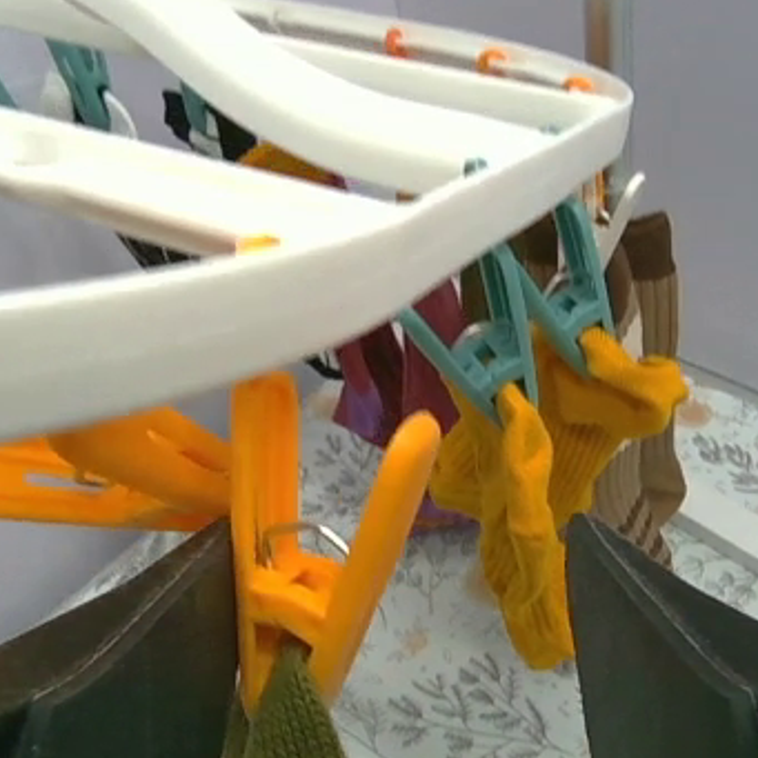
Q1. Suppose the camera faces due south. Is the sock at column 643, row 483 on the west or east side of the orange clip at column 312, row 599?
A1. west

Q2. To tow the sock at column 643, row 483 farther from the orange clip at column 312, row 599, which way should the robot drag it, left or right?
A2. right

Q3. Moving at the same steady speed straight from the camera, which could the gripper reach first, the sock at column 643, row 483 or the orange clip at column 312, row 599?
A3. the orange clip

